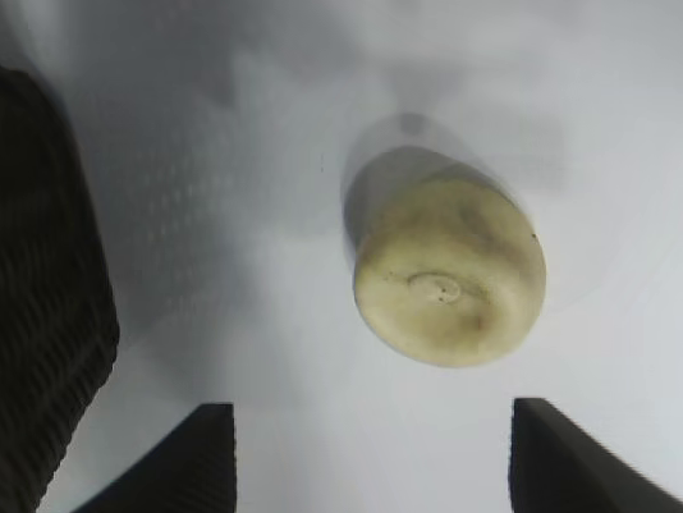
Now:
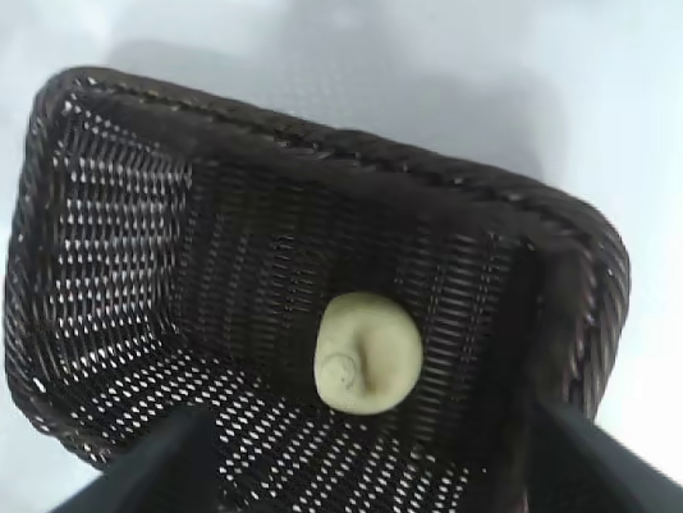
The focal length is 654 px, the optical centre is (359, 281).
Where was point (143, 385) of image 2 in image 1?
out of view
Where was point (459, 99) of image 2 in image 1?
out of view
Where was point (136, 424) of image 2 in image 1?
out of view
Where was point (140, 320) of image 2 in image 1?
out of view
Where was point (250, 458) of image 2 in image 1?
out of view
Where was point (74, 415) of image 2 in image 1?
out of view
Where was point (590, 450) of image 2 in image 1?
on the gripper
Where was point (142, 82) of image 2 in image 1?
out of view
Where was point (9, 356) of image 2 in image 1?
out of view
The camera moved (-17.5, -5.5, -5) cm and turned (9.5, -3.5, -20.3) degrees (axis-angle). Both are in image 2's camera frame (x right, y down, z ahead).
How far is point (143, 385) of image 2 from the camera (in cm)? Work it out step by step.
Same point in image 1: out of view, so can't triangulate
Depth ~ 36.3 cm
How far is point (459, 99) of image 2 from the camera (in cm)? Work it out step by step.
Same point in image 1: out of view, so can't triangulate
Depth ~ 32.0 cm
